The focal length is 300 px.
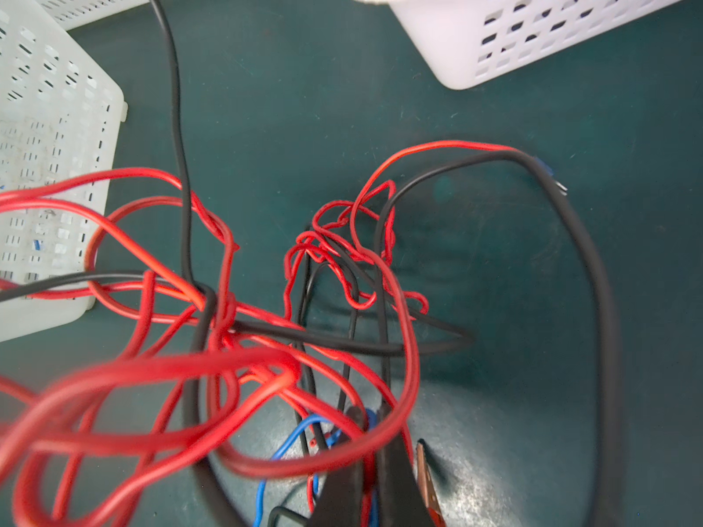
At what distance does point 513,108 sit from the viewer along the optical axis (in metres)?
0.155

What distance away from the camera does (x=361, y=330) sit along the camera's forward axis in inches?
6.82

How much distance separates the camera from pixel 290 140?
0.208 meters

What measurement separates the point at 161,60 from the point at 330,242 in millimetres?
240

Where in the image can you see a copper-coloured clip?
(429, 483)

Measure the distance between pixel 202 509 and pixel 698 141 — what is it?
0.330 meters

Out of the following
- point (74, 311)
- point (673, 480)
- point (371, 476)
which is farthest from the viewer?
point (74, 311)

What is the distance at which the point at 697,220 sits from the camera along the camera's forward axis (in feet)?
0.398

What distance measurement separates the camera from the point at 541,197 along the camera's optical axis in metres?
0.146

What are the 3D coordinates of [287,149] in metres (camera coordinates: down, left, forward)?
(-0.076, 0.044, 0.208)

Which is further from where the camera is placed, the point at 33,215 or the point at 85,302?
the point at 85,302

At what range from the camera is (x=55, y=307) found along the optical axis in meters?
0.229

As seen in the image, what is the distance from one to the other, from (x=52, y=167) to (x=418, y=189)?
0.253m

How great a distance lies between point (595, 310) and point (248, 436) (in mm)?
204

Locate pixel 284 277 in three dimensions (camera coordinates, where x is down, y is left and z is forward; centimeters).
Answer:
(0.8, 4.3, 19.7)

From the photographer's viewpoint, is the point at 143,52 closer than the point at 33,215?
No

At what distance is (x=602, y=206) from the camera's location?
0.444 feet

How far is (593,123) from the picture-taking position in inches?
5.53
